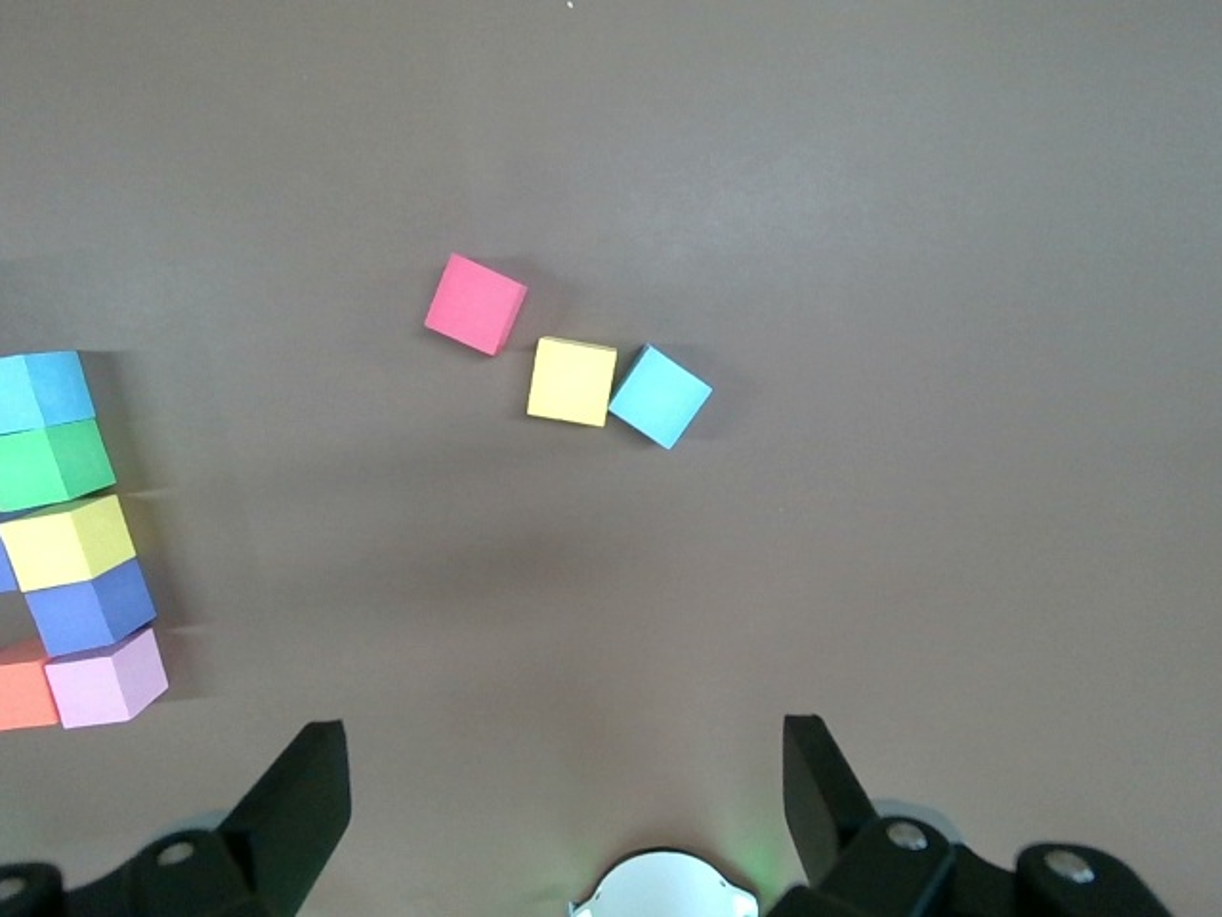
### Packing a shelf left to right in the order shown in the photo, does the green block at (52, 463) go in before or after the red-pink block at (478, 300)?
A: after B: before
B

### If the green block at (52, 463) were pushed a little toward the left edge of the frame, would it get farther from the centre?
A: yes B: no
A

